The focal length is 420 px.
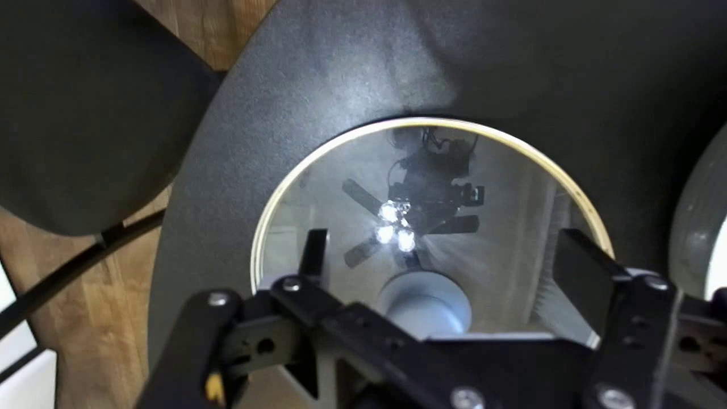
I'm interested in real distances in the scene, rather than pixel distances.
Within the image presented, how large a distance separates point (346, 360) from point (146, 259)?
4.868ft

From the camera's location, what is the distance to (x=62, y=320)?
1.537 m

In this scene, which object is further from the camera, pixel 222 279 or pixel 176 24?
pixel 176 24

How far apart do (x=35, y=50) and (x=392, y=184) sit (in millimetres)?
551

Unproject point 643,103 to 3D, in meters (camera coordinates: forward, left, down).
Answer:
(0.253, -0.169, -0.062)

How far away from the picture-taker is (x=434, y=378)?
0.073 m

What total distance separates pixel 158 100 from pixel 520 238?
22.13 inches

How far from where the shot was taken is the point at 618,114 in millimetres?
258

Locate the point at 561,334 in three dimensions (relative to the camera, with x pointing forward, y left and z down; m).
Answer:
(0.301, -0.142, 0.093)

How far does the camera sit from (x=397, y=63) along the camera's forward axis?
0.274m

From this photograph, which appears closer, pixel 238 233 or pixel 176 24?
pixel 238 233

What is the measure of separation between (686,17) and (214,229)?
13.63 inches

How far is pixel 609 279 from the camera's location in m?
0.126

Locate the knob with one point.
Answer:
[423, 304]

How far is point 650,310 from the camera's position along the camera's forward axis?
98mm

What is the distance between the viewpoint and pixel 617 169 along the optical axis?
0.268 m

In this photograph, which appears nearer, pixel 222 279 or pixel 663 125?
pixel 663 125

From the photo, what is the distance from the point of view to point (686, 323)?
109 mm
